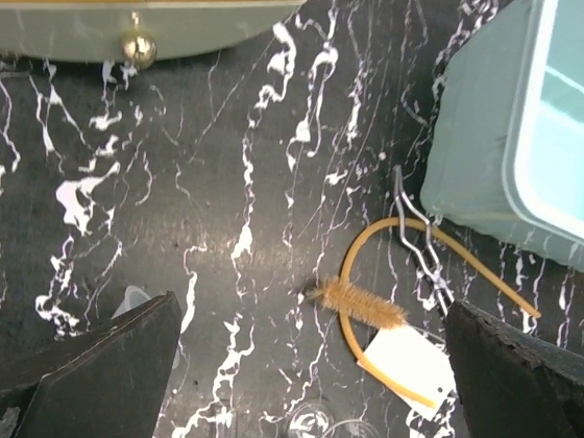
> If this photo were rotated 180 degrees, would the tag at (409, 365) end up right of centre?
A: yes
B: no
B
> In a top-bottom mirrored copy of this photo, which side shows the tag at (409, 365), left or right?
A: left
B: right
B
